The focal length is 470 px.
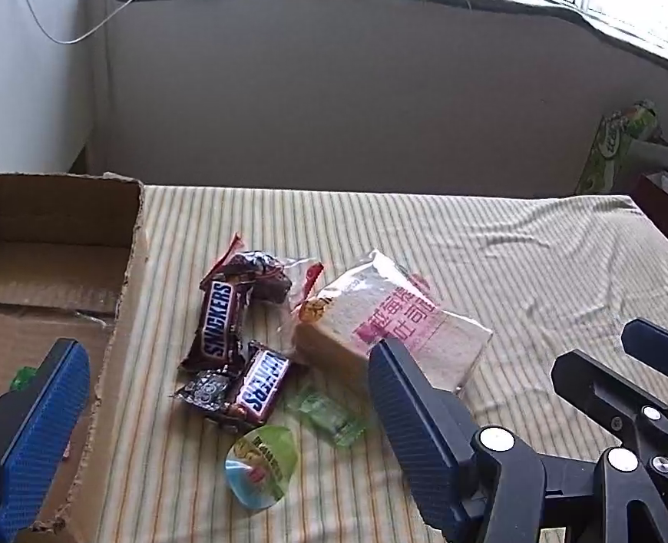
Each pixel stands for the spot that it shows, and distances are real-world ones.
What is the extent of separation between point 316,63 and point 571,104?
579mm

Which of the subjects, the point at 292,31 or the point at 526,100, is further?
the point at 526,100

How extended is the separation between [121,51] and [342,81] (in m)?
0.392

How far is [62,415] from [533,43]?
0.964 metres

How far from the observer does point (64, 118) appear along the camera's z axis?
0.599 meters

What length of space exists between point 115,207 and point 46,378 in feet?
0.863

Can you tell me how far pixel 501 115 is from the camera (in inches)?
34.67

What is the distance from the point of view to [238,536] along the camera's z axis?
0.203 metres

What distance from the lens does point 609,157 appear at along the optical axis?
0.932 meters

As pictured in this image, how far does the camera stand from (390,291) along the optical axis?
29.9cm

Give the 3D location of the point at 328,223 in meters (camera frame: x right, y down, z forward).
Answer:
(-0.005, -0.042, 0.418)

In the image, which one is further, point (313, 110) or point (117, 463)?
point (313, 110)

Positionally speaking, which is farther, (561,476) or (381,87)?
(381,87)

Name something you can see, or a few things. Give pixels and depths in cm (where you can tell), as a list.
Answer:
- open cardboard box (131,248)
- bagged bread slice (392,325): 28.5 cm
- round jelly cup (262,467): 21.8 cm

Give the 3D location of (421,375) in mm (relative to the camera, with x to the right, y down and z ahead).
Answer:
(20, 23, 104)

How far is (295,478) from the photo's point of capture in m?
0.235

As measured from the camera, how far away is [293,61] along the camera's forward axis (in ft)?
2.448

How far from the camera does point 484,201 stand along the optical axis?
500 mm
